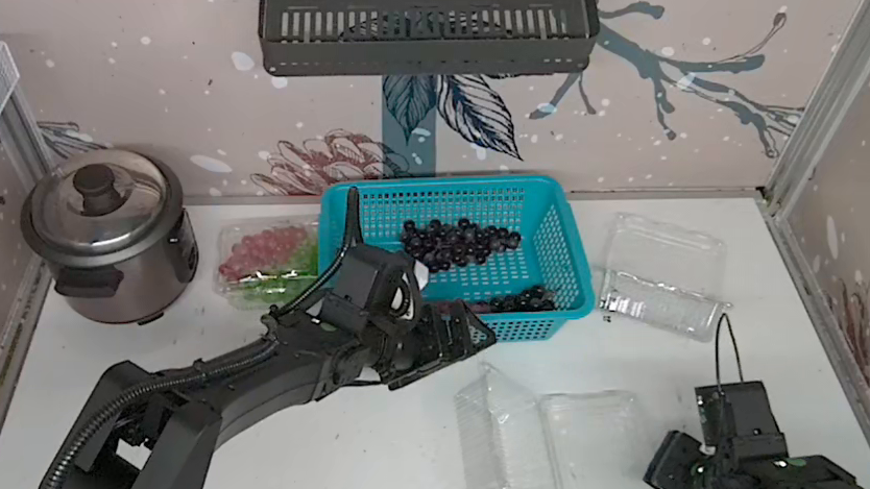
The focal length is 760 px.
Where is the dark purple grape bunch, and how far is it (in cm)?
(438, 246), 112.9 cm
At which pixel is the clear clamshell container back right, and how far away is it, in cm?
(665, 277), 113.4 cm
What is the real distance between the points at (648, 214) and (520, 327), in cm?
36.3
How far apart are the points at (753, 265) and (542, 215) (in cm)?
32.8
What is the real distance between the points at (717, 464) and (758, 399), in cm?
8.5
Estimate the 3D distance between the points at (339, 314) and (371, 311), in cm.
3.4
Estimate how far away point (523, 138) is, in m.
1.206
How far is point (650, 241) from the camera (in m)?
1.184
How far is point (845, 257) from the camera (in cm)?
111.2
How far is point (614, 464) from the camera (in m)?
0.959
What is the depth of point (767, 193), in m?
1.265
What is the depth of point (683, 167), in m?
1.223
